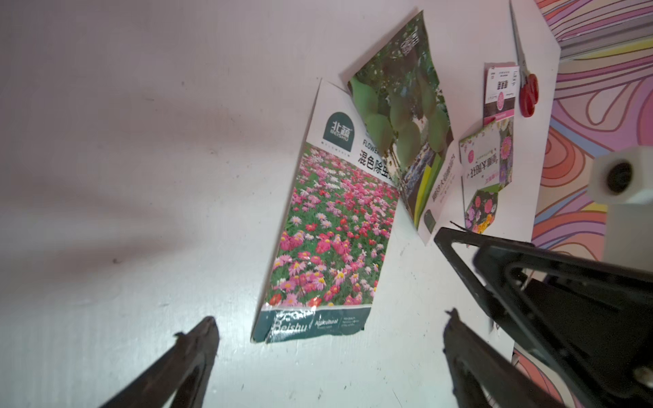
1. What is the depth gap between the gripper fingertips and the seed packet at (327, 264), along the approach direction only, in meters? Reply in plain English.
Counting only the direction the gripper points, the seed packet at (327, 264) is ahead of the jaw tips by 0.074 m.
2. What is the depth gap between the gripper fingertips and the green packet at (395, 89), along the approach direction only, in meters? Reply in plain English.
Counting only the direction the gripper points, the green packet at (395, 89) is ahead of the jaw tips by 0.153 m.
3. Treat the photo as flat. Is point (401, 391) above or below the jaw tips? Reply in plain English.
Point (401, 391) appears below the jaw tips in the photo.
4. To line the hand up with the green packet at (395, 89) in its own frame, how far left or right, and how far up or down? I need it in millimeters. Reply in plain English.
The sideways and vertical offset from the gripper's axis to the green packet at (395, 89) is 59 mm right and 79 mm up.
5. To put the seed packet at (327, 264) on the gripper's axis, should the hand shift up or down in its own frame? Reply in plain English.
To aim directly at the seed packet at (327, 264), the end effector must shift, in its own frame, down.
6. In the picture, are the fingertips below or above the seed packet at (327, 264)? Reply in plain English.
In the picture, the fingertips are below the seed packet at (327, 264).
